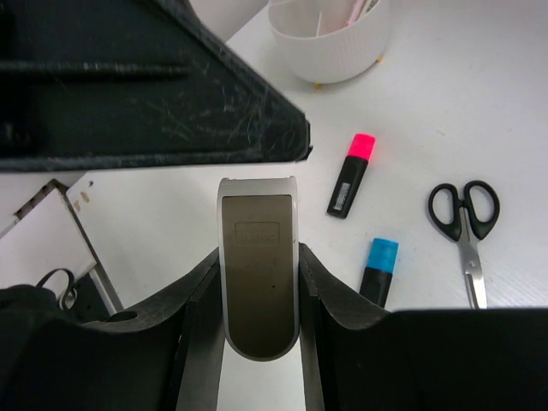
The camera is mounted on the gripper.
**What's the camera depth reading for the pink highlighter at 358,156?**
~38.9 centimetres

**How far is the scissors at 465,226 away from the pink highlighter at 358,156?**
~13.4 centimetres

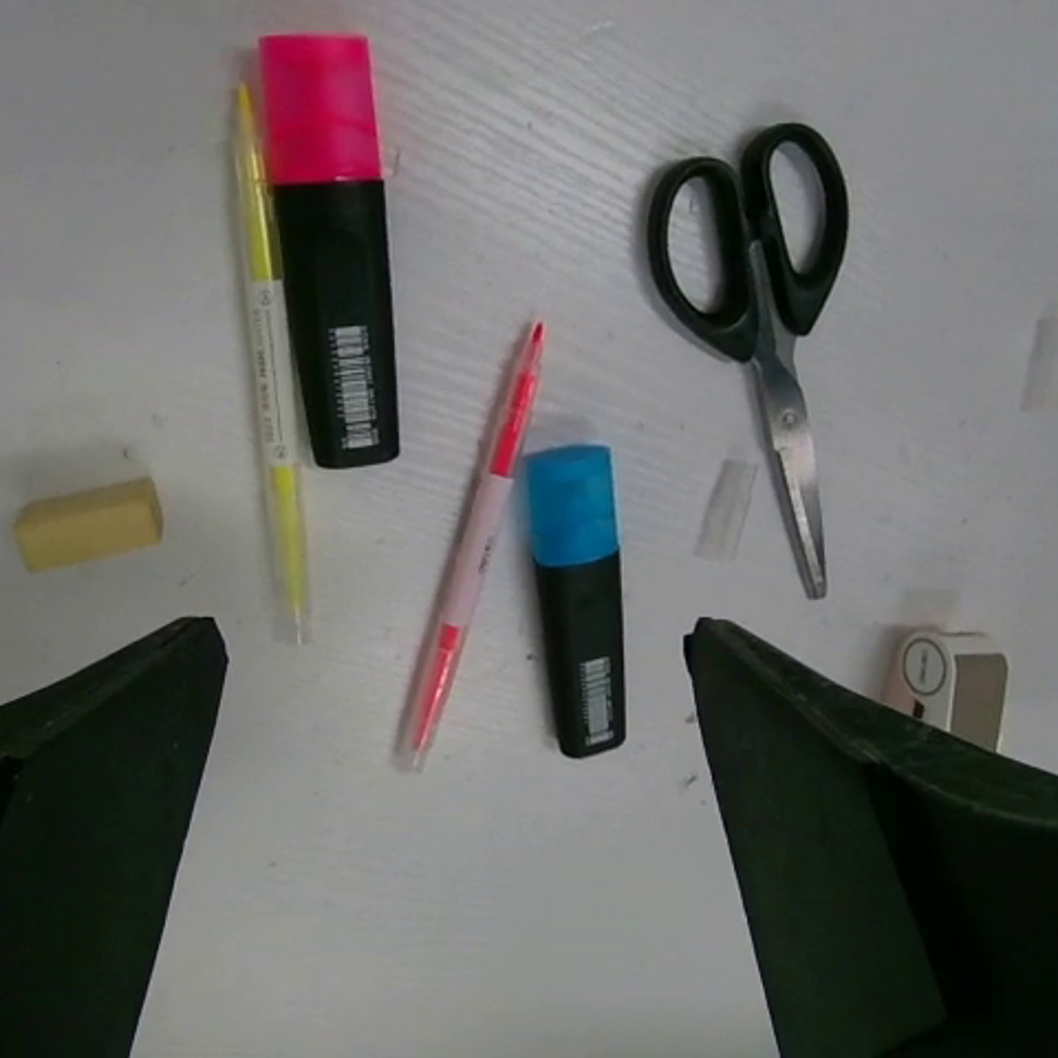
**What's the camera depth reading for the blue highlighter at 567,479?**
~25.0 centimetres

**How far is the pink-and-black highlighter at 318,87 away from the tiny beige eraser at 113,519?**
~11.4 centimetres

